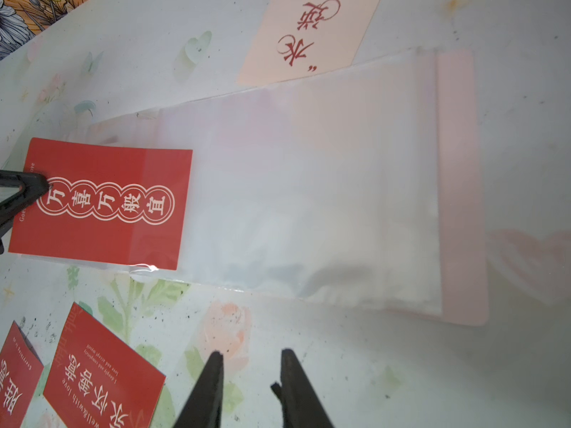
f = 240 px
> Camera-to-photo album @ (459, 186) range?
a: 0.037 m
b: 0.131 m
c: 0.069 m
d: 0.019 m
b
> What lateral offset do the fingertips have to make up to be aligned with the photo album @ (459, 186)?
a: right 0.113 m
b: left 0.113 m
a
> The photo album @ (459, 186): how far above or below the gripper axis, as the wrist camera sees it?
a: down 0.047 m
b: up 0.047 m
b
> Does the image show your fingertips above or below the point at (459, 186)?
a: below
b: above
a
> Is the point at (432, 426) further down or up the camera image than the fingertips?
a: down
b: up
a
